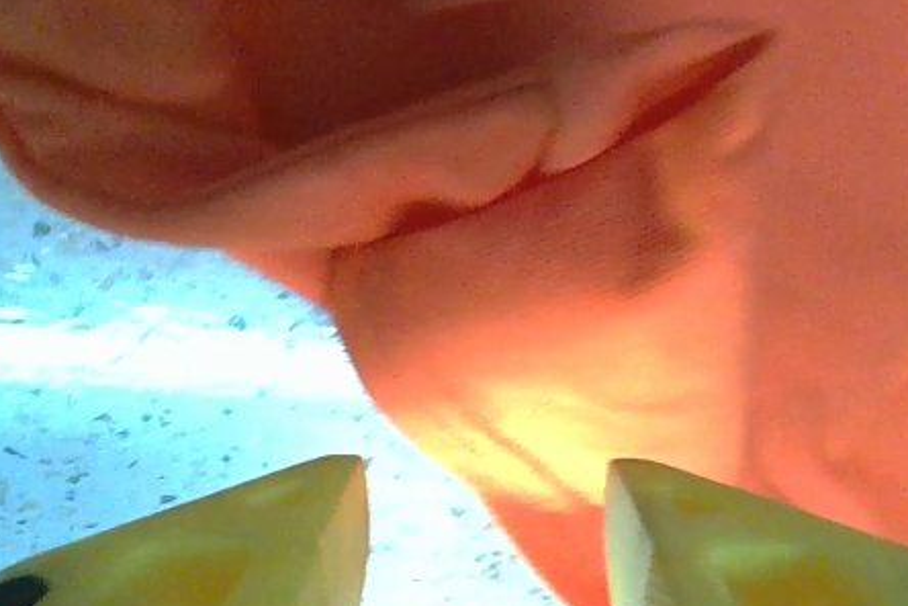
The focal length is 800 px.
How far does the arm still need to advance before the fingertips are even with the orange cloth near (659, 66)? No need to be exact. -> Approximately 5 cm
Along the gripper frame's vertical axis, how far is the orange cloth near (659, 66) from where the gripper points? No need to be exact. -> 4 cm up
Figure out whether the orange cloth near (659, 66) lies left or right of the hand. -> Right
